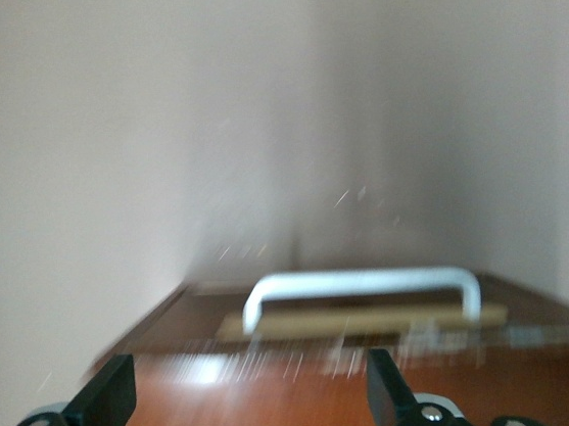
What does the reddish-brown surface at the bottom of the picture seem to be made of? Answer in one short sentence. It seems to be made of polished or varnished wood.
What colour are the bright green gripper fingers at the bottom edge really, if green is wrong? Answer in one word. Black
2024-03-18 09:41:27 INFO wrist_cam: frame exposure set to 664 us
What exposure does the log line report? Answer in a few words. 664 us
How far is the spot at pixel (318, 47) from me, looking through this camera? Report lengths in cm. 43.1
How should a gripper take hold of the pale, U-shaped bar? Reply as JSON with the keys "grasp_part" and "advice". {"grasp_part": "the long straight middle section", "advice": "Close the fingers across the bar near its middle and pull gently, keeping clear of the bent ends."}
